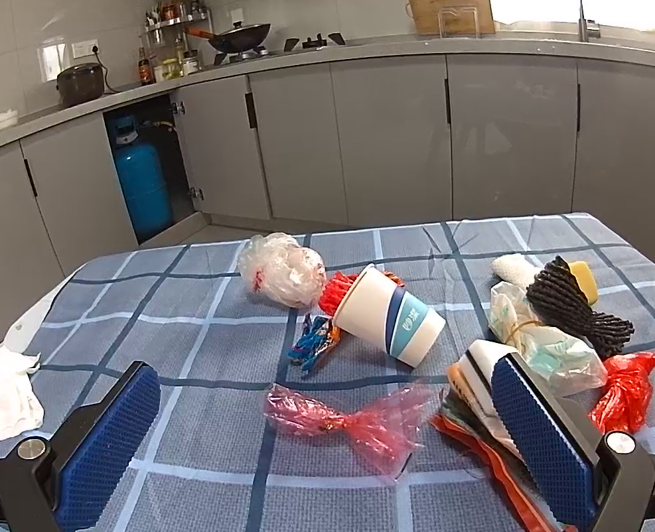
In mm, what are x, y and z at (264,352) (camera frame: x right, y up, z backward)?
(-66, -91, -422)

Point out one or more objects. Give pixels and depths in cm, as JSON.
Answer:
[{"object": "red bag", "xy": [626, 388], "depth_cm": 24.0}, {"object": "tipped paper cup", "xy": [387, 318], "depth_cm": 34.9}, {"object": "blue candy wrapper", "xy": [314, 341], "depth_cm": 39.1}, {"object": "white tissue", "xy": [8, 395], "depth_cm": 34.6}, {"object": "orange packet", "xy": [500, 464], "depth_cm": 24.6}, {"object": "blue checked tablecloth", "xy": [261, 527], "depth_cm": 24.5}]

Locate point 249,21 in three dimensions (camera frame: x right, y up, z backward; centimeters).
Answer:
(-43.9, 138.1, -199.8)

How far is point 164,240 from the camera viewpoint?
6.333ft

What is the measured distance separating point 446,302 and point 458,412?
7.05 inches

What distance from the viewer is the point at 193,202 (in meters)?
2.091

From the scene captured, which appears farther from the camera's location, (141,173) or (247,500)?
(141,173)

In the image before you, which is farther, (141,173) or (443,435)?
(141,173)

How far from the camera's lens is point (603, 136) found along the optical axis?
40.18 inches

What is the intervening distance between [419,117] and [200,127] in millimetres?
1046

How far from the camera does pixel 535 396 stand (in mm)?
89

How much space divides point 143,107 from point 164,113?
124 millimetres

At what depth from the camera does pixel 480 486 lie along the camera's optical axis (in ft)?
0.819

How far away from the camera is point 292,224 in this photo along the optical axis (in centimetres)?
182.5

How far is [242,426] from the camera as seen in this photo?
334mm

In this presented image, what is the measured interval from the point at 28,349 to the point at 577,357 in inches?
25.63

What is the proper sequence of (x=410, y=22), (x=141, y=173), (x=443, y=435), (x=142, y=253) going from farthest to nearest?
(x=141, y=173) → (x=410, y=22) → (x=142, y=253) → (x=443, y=435)

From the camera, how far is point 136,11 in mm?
1917
